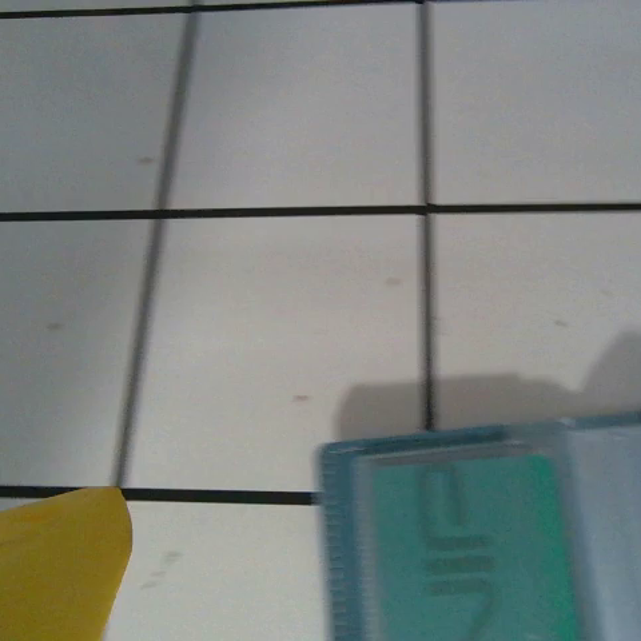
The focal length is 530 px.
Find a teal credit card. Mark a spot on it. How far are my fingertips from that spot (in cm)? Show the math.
Where the fingertips would meet: at (388, 515), depth ≈ 9.4 cm
Teal credit card: at (470, 548), depth ≈ 15.4 cm
Forward = object depth - fingertip depth = 15.4 - 9.4 = 6.0 cm
Right of the fingertips ≈ 2.5 cm
Down from the fingertips ≈ 3.1 cm
Total distance = √(forward² + right² + down²) = √(6.0² + 2.5² + 3.1²) = 7.2 cm
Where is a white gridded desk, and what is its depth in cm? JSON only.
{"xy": [290, 307], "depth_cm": 18.3}
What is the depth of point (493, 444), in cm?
16.4
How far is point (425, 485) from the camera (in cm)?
15.9
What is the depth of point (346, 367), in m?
0.176
